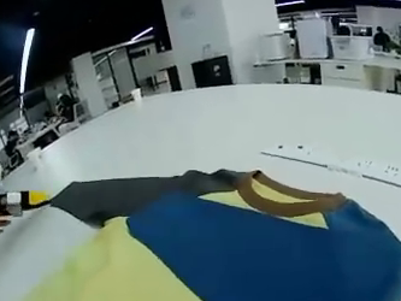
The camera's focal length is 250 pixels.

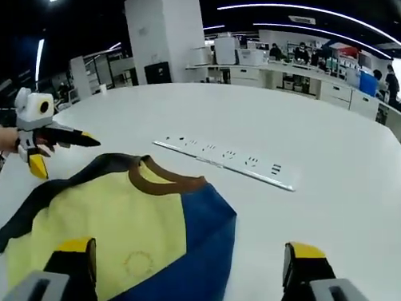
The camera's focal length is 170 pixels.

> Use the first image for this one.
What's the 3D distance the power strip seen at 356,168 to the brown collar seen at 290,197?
I get 11.9 cm.
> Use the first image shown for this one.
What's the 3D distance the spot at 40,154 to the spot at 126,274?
I get 98.7 cm.
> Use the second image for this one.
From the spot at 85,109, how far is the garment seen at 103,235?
Just about 98.6 cm.
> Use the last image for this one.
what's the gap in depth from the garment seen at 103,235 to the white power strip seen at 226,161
11.9 cm, approximately.
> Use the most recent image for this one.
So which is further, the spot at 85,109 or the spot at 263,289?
It's the spot at 85,109.
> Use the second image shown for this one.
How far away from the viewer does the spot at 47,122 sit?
Estimated at 22.0 cm.
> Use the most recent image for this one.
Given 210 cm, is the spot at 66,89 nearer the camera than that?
No
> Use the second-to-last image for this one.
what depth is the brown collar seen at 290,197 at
Looks like 28.0 cm.
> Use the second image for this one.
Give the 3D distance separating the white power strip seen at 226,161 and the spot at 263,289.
Roughly 20.5 cm.
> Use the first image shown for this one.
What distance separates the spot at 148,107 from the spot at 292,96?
Roughly 71.1 cm in a straight line.
